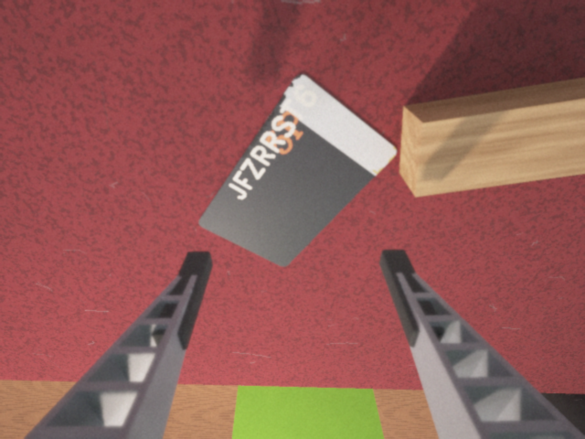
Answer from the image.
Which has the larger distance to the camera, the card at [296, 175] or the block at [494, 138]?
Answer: The card, by depth.
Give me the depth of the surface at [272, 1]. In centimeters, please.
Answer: Close to 10.1 cm.
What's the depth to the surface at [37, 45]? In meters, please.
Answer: 0.106 m.
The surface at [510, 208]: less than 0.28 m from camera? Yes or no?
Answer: Yes
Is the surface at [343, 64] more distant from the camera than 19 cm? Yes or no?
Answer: No
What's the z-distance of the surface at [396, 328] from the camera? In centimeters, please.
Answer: The depth is 20.9 cm.
